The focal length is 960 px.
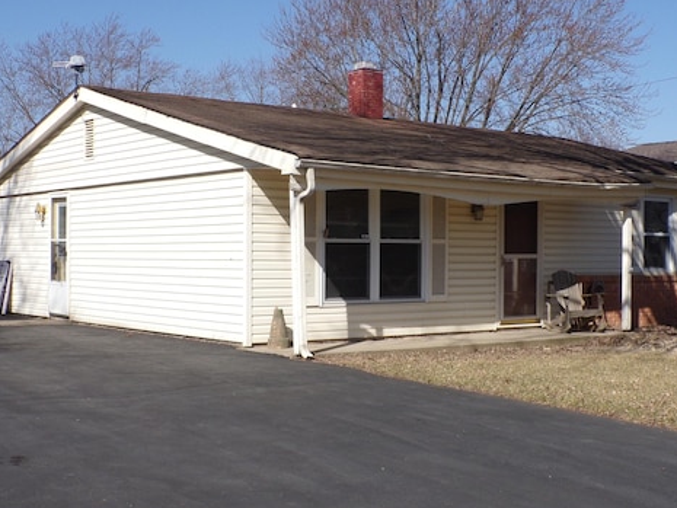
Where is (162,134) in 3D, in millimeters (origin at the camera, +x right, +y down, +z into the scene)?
(-2776, -1882, 15304)

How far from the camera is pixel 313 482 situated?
639 cm

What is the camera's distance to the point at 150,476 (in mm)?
6428

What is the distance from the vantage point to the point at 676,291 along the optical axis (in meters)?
19.4

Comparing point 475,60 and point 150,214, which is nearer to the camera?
point 150,214

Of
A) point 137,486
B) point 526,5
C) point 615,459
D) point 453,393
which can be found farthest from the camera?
point 526,5

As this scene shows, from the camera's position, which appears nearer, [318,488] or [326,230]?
[318,488]

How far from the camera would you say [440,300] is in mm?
15669

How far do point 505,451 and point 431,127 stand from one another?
504 inches

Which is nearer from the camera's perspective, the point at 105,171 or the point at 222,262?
the point at 222,262

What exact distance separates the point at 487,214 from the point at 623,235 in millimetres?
2524

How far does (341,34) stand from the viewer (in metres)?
32.4

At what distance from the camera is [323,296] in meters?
14.2

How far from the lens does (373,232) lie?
14739mm

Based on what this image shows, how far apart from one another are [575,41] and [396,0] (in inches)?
235

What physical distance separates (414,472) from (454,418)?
2.08 meters

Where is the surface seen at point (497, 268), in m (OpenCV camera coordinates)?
(2.75, 0.25, 16.55)

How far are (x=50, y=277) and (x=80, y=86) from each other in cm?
397

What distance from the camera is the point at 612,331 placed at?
17.5m

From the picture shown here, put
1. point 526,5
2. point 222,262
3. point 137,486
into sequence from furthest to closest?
point 526,5 > point 222,262 > point 137,486

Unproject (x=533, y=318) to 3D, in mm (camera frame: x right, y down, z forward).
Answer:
(3527, 1158, 17265)

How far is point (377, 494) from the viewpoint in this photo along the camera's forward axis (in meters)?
6.16

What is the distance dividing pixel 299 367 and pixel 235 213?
311 centimetres
